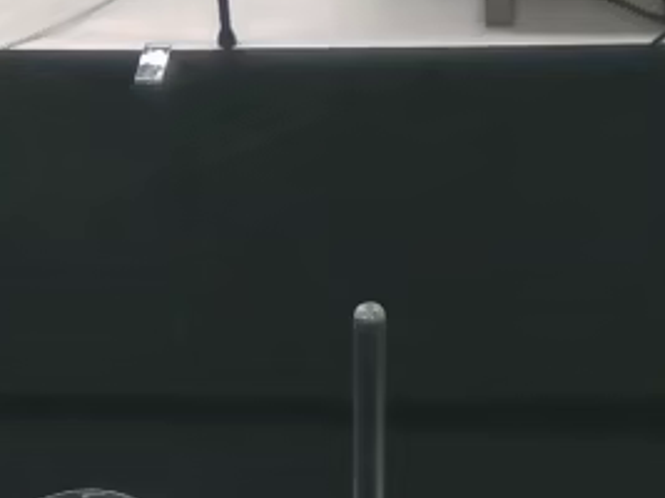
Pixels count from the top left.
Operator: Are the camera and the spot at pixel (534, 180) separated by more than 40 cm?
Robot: Yes
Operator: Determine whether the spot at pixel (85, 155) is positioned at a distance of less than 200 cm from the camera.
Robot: Yes
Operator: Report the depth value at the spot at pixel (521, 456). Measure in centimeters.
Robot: 68.4
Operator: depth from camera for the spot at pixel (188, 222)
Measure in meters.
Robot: 0.836
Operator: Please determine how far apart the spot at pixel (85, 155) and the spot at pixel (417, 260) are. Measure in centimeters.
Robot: 21.8
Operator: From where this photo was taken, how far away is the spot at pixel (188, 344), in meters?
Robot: 0.754
